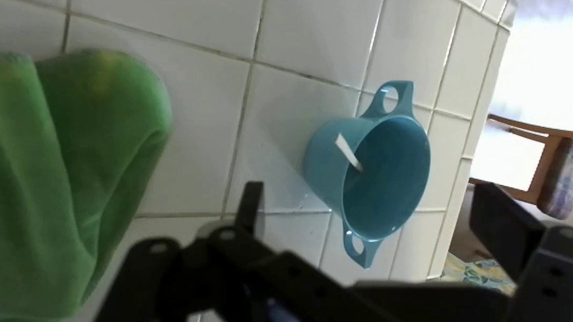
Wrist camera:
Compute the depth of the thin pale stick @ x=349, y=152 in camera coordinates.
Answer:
26.2 cm
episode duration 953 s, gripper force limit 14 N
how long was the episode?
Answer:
953 s
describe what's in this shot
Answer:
A wrist camera view of a white tiled surface with a green cloth on the left, a turquoise two-handled cup with a small white item in it, dark gripper parts along the bottom, and a wooden chair in the bright background.
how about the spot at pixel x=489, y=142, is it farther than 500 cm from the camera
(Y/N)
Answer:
N
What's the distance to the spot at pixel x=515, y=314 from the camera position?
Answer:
7.4 cm
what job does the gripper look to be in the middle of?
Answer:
Unclear, maybe tidying or wiping a tiled counter
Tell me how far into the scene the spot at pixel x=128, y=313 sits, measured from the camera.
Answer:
8.6 cm
